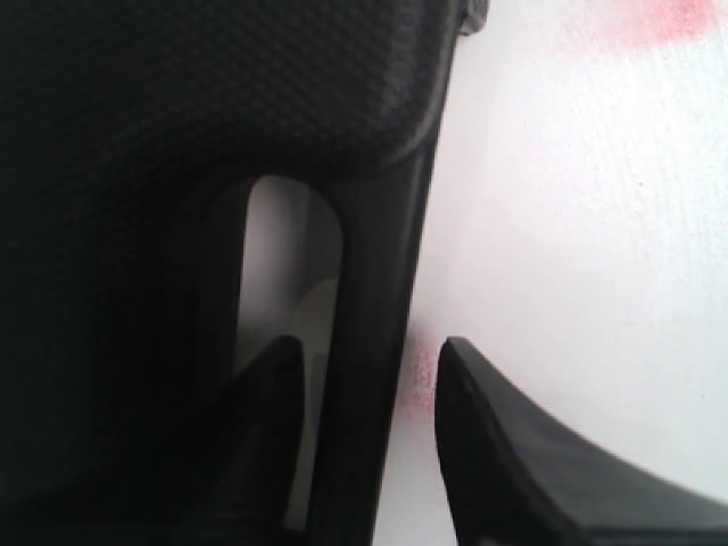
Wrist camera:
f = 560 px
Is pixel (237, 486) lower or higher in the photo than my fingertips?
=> lower
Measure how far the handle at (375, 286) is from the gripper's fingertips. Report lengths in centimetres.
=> 3.5 centimetres
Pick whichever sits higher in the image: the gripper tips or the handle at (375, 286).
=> the handle at (375, 286)
